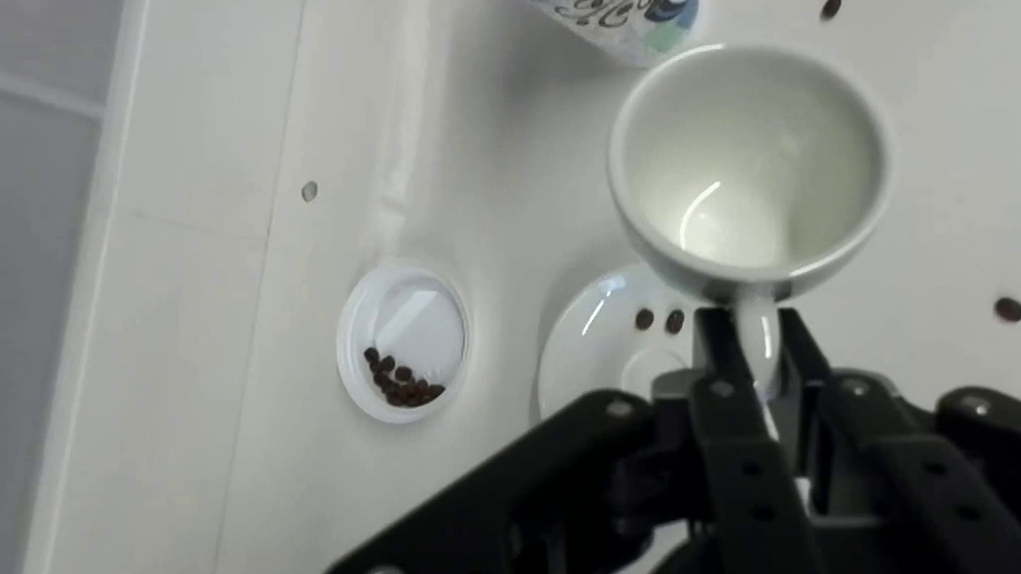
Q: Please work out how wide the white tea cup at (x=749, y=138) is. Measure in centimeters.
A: 5.8 cm
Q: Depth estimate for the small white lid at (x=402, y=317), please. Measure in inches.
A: 17.2 in
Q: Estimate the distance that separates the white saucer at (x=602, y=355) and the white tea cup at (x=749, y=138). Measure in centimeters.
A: 21.7 cm
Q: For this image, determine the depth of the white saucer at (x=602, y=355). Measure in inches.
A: 15.0 in
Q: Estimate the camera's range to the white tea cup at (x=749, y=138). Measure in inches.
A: 7.2 in
